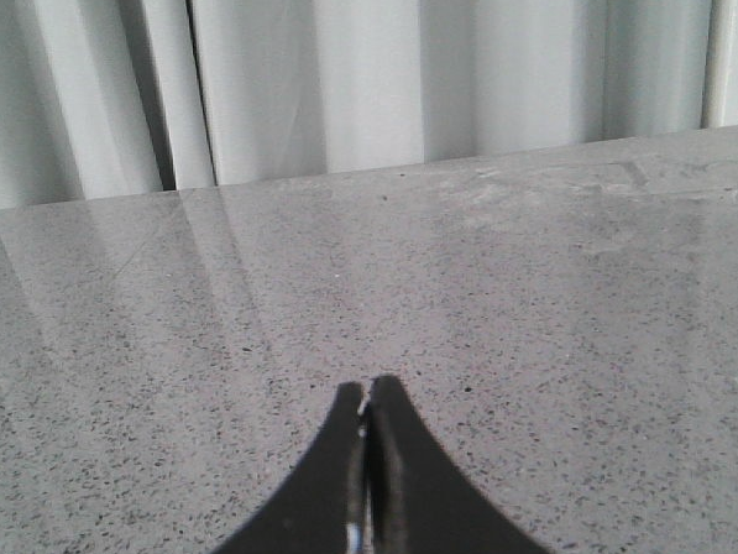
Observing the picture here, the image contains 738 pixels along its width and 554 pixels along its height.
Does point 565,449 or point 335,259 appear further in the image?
point 335,259

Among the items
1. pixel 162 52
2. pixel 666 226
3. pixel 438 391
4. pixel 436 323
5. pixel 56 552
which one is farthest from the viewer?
pixel 162 52

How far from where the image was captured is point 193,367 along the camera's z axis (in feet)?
1.077

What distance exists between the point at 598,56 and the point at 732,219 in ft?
0.945

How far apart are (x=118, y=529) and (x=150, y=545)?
18 millimetres

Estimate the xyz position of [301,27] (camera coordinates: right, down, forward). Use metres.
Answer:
(-0.069, -0.253, 0.615)

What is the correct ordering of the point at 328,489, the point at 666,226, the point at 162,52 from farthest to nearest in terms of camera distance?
the point at 162,52, the point at 666,226, the point at 328,489

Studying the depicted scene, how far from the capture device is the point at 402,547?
6.6cm

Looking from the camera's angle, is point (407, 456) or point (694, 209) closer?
point (407, 456)

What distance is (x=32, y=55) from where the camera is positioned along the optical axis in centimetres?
64.1

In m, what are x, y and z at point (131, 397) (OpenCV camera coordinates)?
(-0.119, 0.060, 0.309)

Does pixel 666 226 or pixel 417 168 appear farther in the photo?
pixel 417 168

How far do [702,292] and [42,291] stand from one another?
0.438 metres

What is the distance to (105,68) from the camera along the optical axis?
0.615 m

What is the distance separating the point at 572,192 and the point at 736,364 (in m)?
0.263

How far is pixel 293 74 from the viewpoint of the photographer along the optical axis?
63.6 centimetres

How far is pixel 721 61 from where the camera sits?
0.615 meters

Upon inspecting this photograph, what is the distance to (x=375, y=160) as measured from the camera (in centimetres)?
67.6

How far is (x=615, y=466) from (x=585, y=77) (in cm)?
51.2

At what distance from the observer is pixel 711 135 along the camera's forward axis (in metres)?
0.624

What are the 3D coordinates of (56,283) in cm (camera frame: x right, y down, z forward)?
(-23.5, 0.5, 46.0)

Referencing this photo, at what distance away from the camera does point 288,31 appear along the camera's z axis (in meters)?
0.616

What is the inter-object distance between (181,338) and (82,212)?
0.345 m
